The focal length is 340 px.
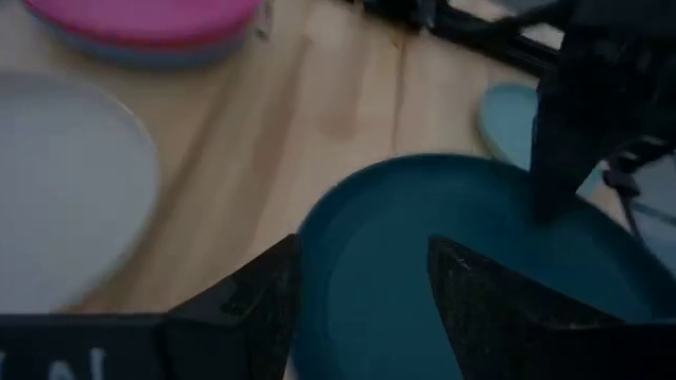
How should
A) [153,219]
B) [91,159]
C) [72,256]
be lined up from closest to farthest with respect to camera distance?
[72,256], [91,159], [153,219]

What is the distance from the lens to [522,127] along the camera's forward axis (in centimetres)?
46.5

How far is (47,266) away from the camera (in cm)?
19.6

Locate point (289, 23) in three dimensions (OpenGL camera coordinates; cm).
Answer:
(-6.3, 21.6, -44.8)

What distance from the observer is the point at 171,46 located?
0.947ft

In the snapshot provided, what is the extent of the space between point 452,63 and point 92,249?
492mm

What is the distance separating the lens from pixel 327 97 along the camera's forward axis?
39.9 centimetres

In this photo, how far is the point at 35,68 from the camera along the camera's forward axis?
0.261 meters

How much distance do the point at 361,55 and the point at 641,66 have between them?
333 millimetres

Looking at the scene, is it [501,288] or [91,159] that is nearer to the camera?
[501,288]

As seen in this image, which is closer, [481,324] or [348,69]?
[481,324]

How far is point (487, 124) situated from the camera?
44.1 centimetres

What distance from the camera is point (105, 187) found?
0.754 feet

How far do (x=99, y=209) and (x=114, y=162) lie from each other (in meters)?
0.037

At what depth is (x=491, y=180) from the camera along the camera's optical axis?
24.9 cm

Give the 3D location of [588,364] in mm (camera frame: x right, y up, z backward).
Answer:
(35, -25, -48)

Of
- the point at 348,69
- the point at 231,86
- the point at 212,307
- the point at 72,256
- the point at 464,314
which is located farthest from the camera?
the point at 348,69

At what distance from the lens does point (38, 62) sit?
265 millimetres

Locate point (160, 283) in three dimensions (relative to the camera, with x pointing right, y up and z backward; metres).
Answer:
(-0.130, -0.069, -0.251)

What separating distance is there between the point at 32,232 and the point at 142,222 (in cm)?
5.8

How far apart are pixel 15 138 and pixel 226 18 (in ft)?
0.626

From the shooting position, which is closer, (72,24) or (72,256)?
(72,256)

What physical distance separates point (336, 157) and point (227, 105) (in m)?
0.124
